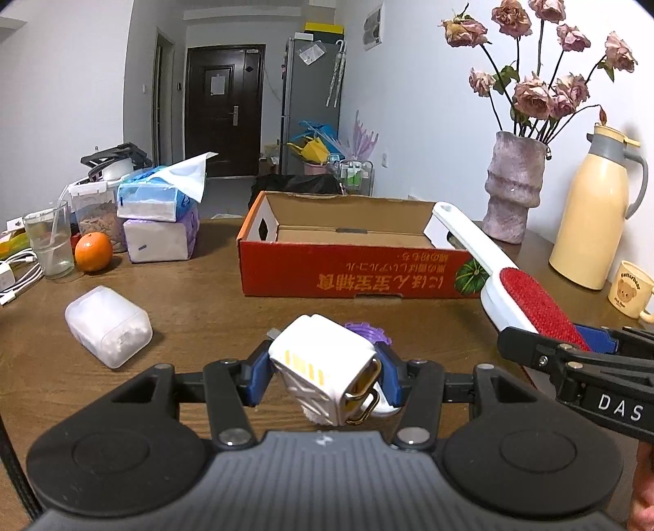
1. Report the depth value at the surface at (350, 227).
From the viewpoint of this photo, the surface at (350, 227) is 556 millimetres away.
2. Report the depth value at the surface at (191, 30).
From the viewpoint of this photo, the surface at (191, 30) is 3075 millimetres away.
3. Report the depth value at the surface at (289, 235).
From the viewpoint of this photo, the surface at (289, 235) is 526 millimetres away.
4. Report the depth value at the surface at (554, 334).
From the viewpoint of this photo, the surface at (554, 334) is 135 millimetres away.
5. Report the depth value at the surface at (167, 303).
From the viewpoint of this photo, the surface at (167, 303) is 325 millimetres away.
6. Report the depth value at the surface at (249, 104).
From the viewpoint of this photo, the surface at (249, 104) is 3954 millimetres away.
